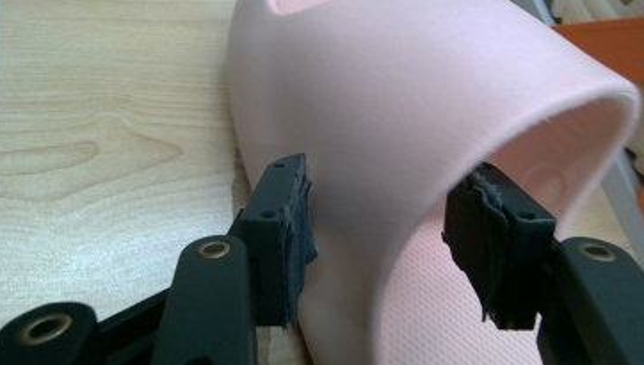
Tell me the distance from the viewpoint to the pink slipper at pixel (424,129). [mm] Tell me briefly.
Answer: 86 mm or so.
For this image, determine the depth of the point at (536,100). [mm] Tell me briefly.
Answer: The camera is 73 mm from the point at (536,100).
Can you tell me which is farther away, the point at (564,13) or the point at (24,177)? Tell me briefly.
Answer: The point at (564,13), by depth.
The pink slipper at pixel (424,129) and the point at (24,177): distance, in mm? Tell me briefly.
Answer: Estimated: 118 mm.
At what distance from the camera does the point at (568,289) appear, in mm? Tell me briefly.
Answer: Maybe 64 mm.
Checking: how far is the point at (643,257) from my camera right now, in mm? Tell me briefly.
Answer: Its depth is about 186 mm.
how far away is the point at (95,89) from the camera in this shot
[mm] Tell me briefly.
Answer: Somewhere near 137 mm.
